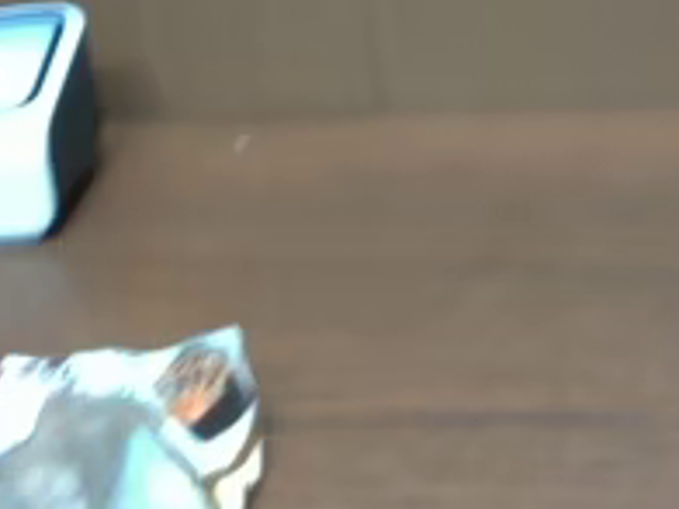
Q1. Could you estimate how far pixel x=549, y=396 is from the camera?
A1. 41.0 centimeters

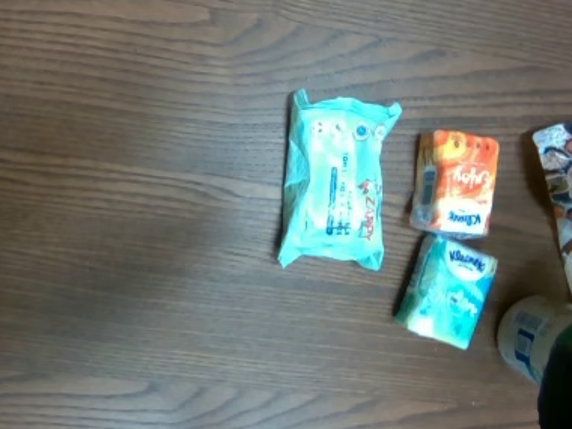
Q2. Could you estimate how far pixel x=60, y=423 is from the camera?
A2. 35.8 centimeters

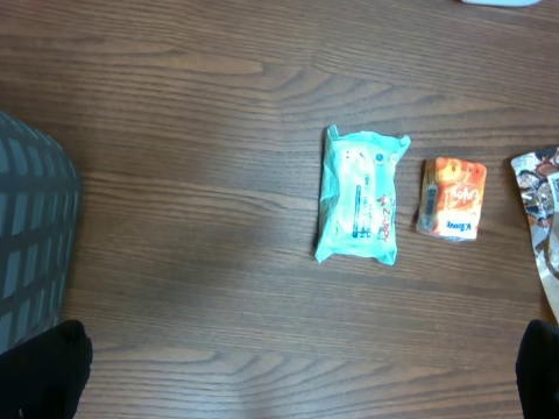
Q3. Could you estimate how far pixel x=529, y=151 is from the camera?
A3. 39.4 centimeters

